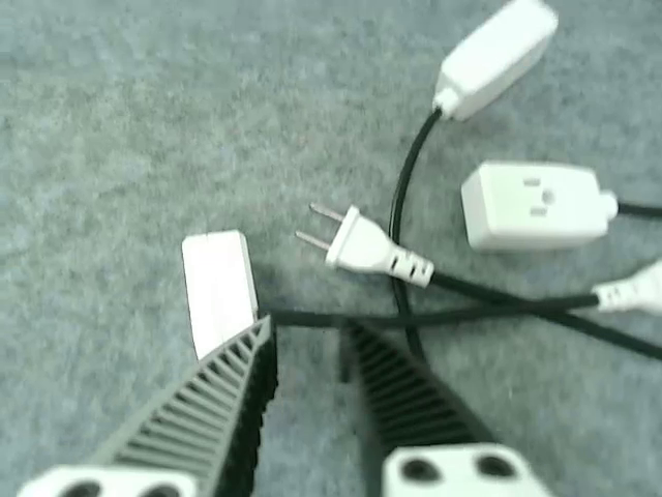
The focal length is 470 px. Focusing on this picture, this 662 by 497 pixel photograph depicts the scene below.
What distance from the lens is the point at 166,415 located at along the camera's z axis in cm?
8.7

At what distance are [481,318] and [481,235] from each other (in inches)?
1.23

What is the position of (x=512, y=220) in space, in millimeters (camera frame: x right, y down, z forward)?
(67, -10, 171)

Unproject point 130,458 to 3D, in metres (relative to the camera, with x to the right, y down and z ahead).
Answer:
(-0.032, 0.034, 0.077)

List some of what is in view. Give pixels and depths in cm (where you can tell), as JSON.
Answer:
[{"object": "black cable", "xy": [486, 312]}, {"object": "small white block", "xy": [219, 291], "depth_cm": 15.3}]

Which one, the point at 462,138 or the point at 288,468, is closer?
the point at 288,468

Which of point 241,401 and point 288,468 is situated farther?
point 288,468

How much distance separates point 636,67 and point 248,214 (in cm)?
19.9

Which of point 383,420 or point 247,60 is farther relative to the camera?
point 247,60

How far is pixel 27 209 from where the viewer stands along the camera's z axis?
188mm

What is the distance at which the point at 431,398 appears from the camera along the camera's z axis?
9.3cm

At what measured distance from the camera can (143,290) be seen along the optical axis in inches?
7.07

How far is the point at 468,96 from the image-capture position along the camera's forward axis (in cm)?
18.8

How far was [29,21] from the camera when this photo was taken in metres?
0.221

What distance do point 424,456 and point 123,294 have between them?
0.461ft

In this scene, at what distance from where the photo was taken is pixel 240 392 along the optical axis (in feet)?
0.310

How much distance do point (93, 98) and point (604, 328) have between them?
0.232m

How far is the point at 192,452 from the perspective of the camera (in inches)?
3.09
